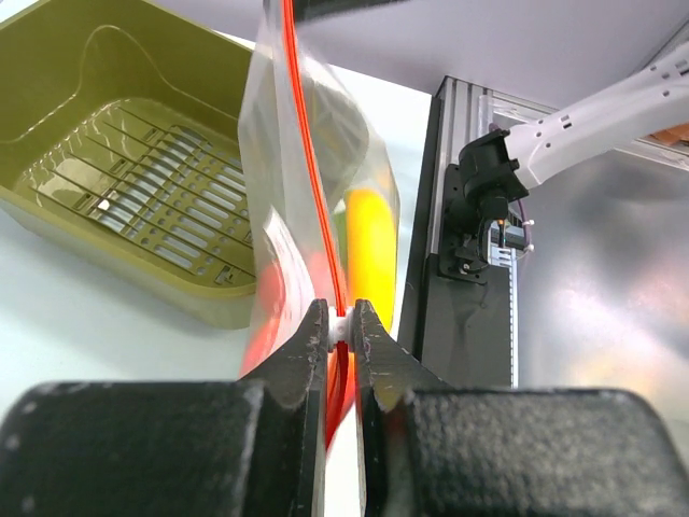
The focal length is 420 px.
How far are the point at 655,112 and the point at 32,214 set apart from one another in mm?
553

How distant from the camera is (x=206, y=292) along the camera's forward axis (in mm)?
325

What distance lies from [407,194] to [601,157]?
0.387 meters

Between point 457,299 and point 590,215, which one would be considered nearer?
point 457,299

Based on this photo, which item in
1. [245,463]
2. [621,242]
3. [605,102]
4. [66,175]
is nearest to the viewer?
[245,463]

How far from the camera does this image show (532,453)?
31 mm

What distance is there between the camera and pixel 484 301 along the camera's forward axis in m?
0.553

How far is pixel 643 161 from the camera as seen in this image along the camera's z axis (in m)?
0.756

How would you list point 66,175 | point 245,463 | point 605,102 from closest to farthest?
point 245,463
point 605,102
point 66,175

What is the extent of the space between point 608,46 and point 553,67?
3.16 inches

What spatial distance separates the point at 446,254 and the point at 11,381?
50.6 cm

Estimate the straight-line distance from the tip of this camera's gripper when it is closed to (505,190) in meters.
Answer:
0.394

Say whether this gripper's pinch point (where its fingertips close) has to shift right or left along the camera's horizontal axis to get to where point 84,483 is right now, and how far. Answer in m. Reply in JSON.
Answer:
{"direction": "left", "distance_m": 0.017}

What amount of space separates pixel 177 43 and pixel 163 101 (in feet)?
0.321

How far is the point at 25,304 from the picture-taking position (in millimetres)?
439

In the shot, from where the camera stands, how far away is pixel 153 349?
1.452 ft

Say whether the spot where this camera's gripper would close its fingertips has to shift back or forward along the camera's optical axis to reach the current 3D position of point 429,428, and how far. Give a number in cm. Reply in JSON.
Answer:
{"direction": "back", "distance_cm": 11.6}

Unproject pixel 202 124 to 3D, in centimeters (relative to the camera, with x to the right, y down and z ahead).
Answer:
(-19.6, -17.5, 56.8)

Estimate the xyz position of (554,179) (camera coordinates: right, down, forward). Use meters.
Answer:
(0.343, -0.123, 0.692)

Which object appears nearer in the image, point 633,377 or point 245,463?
point 245,463

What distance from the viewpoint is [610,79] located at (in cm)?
71.0

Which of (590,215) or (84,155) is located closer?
(84,155)

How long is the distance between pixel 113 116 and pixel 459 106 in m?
0.536

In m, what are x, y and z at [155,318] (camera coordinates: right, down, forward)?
(-0.211, 0.071, 0.458)

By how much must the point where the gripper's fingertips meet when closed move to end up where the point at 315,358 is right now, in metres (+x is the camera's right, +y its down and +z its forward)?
(-0.005, 0.006, -0.055)

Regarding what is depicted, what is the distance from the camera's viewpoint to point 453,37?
2.276 feet

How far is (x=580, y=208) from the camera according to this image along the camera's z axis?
2.202ft
